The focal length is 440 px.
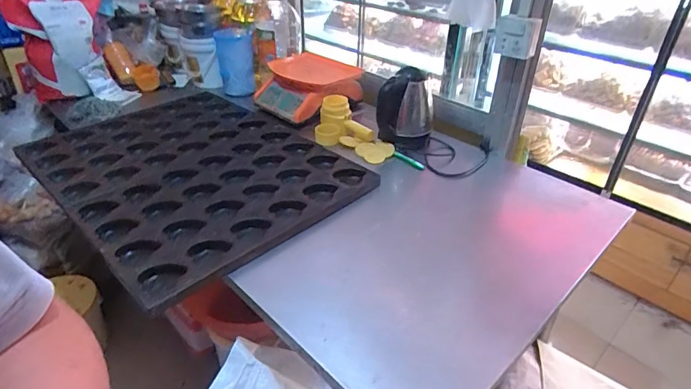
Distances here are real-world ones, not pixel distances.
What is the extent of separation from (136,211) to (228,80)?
705 mm

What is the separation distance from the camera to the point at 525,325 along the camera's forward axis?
74.4cm

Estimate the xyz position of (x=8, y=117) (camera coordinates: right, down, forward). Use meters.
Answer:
(-1.199, -0.274, 1.568)

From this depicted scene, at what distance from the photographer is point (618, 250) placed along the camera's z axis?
1814 millimetres

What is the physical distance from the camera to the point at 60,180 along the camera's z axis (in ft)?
3.52

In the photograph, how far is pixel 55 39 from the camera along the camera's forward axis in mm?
1429

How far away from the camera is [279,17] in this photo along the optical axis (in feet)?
5.28

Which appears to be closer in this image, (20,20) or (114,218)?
(114,218)

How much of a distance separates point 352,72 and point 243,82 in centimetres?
47.8

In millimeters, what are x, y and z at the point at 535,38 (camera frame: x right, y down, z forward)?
(453, -373, 1053)

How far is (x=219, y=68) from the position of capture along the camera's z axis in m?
1.59

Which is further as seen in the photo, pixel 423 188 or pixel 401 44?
pixel 401 44

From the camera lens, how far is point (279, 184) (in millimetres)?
1099

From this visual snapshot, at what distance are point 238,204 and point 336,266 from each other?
281mm

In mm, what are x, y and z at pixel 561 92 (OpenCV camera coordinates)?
(987, -465, 2016)

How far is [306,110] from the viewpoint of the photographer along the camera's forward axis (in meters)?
1.39

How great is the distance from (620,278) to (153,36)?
7.021ft

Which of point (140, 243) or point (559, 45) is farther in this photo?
point (559, 45)

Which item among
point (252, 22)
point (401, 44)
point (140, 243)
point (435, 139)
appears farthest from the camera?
point (401, 44)

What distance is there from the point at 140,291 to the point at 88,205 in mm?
360

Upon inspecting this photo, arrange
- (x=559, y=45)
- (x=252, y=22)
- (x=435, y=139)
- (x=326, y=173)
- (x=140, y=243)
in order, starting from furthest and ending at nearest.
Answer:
(x=559, y=45), (x=252, y=22), (x=435, y=139), (x=326, y=173), (x=140, y=243)

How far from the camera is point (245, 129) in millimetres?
1364

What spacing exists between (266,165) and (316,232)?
0.28 meters
